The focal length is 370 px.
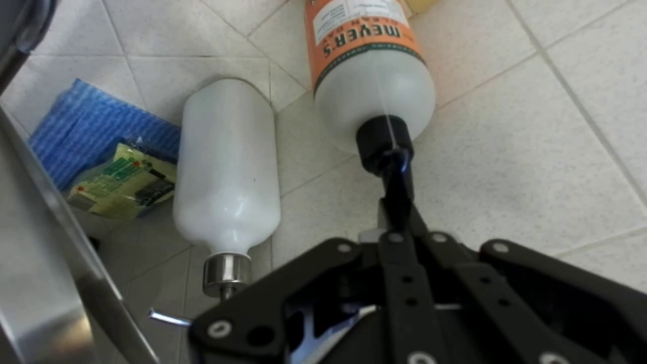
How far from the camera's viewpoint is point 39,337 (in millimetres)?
103

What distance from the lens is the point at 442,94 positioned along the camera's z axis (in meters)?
0.24

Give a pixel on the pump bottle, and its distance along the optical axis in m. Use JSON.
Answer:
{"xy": [377, 96], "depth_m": 0.186}

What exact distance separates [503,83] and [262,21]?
0.565ft

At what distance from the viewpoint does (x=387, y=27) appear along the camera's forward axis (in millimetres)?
199

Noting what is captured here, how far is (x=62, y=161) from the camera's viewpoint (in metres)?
0.36

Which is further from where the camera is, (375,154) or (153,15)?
(153,15)

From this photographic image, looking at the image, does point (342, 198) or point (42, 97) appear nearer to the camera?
point (342, 198)

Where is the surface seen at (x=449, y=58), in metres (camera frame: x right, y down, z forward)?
(0.082, -0.083, 0.247)

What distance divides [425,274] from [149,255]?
380 mm

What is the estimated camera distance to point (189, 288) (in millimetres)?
337

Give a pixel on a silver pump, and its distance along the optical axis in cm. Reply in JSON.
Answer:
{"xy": [227, 272], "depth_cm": 23.7}

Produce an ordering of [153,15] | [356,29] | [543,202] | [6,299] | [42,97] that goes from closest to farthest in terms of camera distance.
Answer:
[6,299] < [543,202] < [356,29] < [153,15] < [42,97]

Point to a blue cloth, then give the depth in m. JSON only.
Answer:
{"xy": [101, 131], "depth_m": 0.332}

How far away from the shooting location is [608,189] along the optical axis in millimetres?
163

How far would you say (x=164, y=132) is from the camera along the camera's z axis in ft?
1.14

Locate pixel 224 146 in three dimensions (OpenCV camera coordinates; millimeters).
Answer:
(-73, -26, 265)

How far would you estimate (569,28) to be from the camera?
202 mm

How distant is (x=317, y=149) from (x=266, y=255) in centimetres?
9.2

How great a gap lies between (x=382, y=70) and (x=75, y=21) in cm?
22.2
